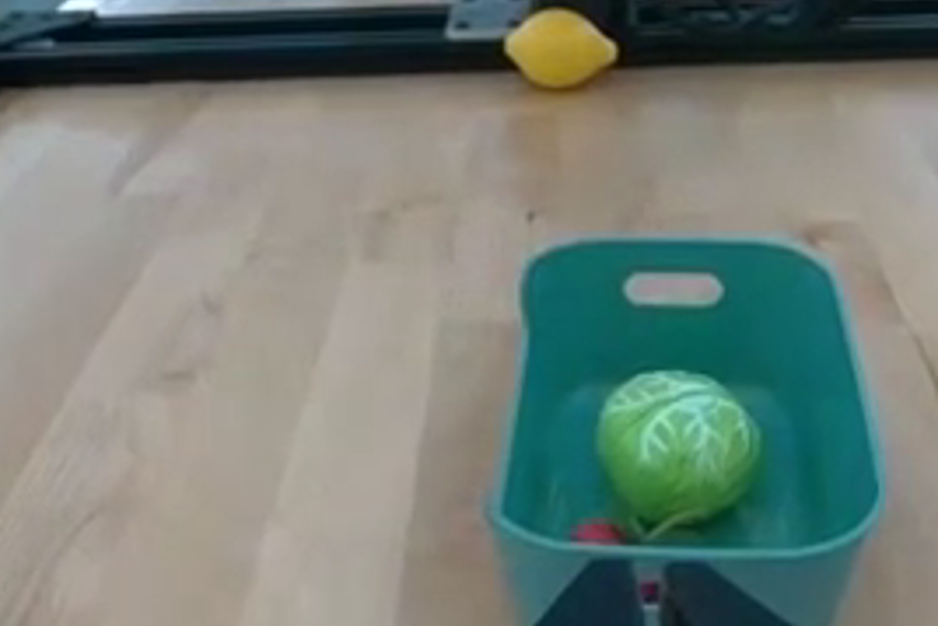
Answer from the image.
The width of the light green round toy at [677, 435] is 4.4 cm.
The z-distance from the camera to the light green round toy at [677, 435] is 32.6 cm.
